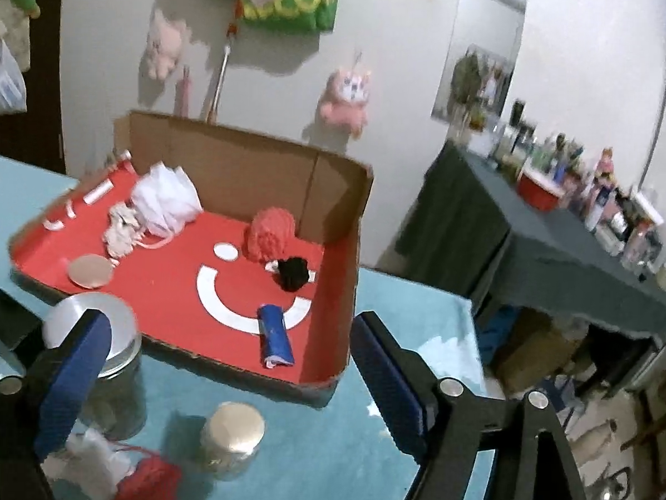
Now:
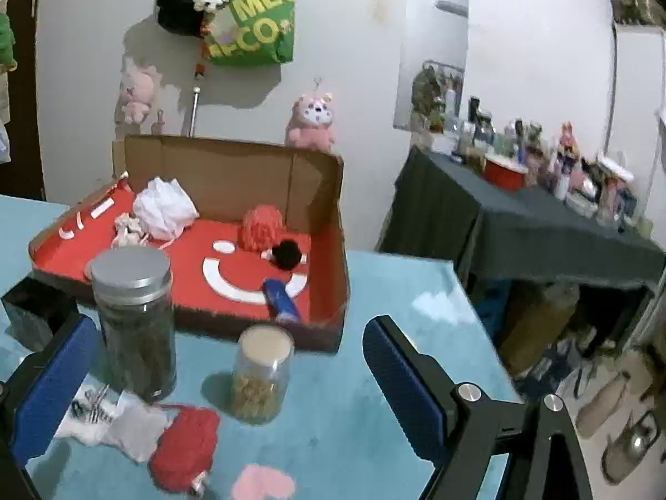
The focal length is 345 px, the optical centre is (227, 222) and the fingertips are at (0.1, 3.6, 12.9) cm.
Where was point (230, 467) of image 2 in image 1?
out of view
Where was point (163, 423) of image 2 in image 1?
[125, 468]
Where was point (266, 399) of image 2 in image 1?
[232, 464]
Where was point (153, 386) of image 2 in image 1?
[120, 425]
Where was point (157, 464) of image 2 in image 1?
out of view
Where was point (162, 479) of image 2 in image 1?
out of view
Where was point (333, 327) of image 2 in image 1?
[324, 392]
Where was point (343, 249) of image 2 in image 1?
[355, 279]
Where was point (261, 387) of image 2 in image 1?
[226, 461]
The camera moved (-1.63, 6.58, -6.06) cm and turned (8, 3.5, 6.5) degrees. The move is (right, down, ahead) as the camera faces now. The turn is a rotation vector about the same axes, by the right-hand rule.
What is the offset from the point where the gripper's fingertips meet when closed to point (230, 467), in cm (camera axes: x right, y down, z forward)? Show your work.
Match in image 1: out of view, so can't triangulate
Estimated depth ~ 20.6 cm
Right of the camera ~ 0.2 cm
Down from the camera ~ 18.0 cm
Offset = (right, down, depth) - fingertips = (0.2, 18.0, 20.6) - (0.1, 3.6, 12.9) = (0.1, 14.4, 7.7) cm
Is that point where the fingertips would close? no
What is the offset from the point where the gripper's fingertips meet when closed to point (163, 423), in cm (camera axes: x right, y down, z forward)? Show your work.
Match in image 1: (125, 468)
Lens distortion: too large to triangulate
Estimated depth ~ 22.9 cm
Right of the camera ~ -5.0 cm
Down from the camera ~ 15.4 cm
Offset = (right, down, depth) - fingertips = (-5.0, 15.4, 22.9) - (0.1, 3.6, 12.9) = (-5.1, 11.8, 10.0) cm
Is that point where the fingertips would close? no
